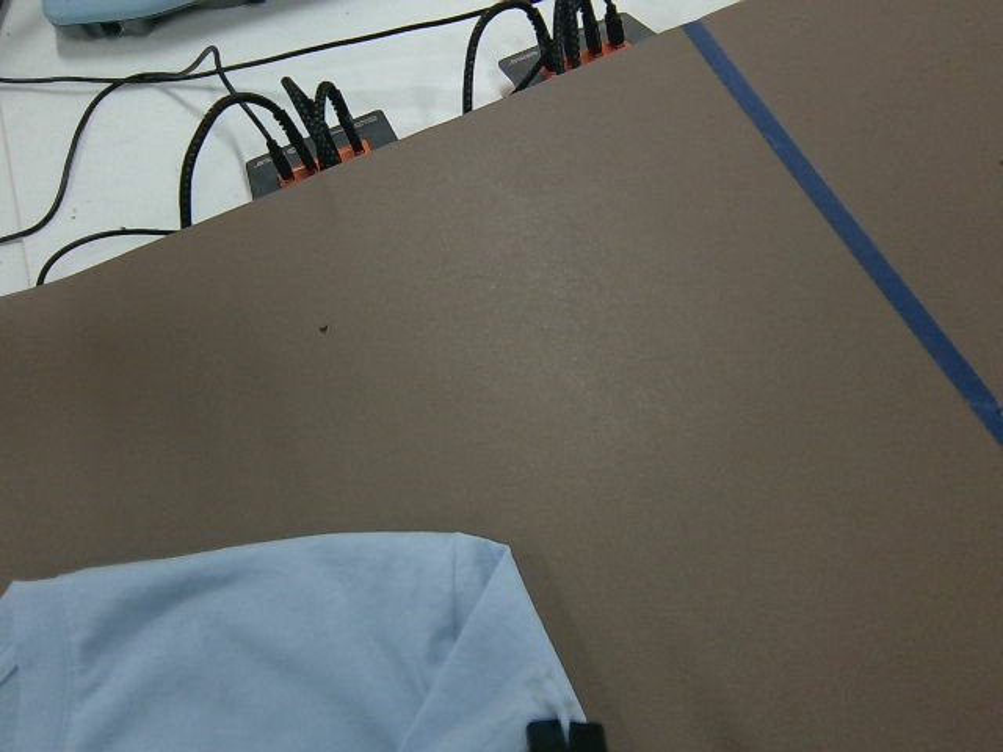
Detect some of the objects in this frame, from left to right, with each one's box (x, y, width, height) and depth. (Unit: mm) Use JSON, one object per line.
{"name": "black cable", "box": [179, 92, 136, 135], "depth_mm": 354}
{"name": "black cable", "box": [281, 77, 61, 92], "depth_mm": 369}
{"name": "black cable", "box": [315, 81, 49, 74], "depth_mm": 393}
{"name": "black cable", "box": [462, 0, 101, 113], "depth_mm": 437}
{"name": "black cable", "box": [605, 0, 20, 47], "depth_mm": 439}
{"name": "blue tape strip", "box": [683, 22, 320, 423], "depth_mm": 284}

